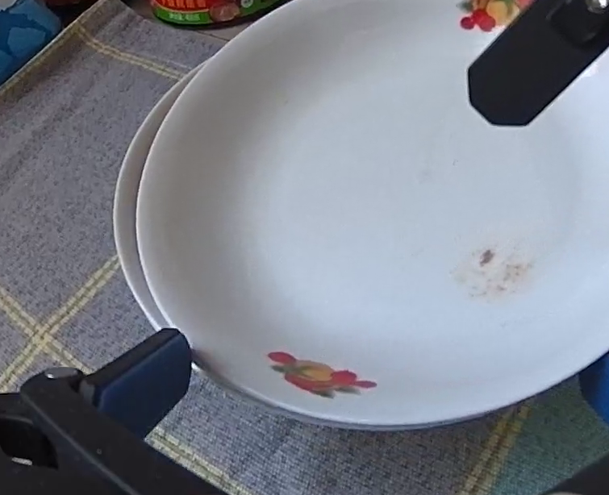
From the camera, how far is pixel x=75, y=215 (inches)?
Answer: Approximately 10.0 inches.
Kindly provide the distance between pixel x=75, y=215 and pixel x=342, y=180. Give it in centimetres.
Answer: approx 12.9 centimetres
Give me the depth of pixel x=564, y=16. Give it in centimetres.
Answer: I'd say 10.5 centimetres.
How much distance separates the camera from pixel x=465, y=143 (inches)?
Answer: I'd estimate 7.6 inches.
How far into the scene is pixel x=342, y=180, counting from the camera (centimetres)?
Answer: Pixel x=342, y=180 sits about 19.2 centimetres away.
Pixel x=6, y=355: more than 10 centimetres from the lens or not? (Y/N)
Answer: Y
